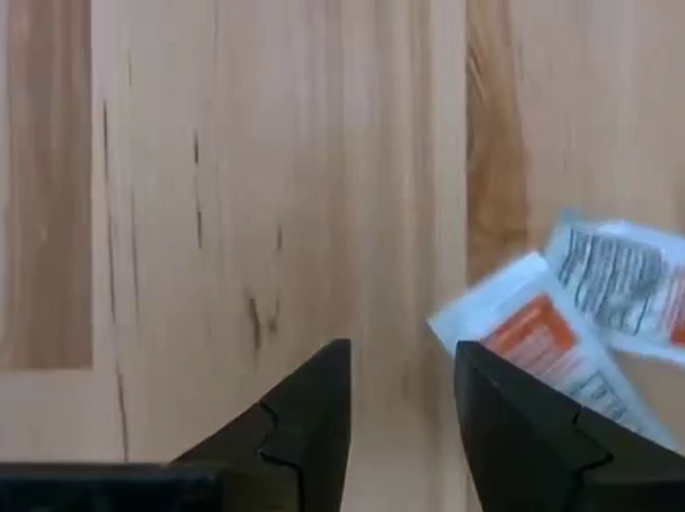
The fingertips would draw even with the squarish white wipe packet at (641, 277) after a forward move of 1 inch.
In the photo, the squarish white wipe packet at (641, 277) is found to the right of the gripper.
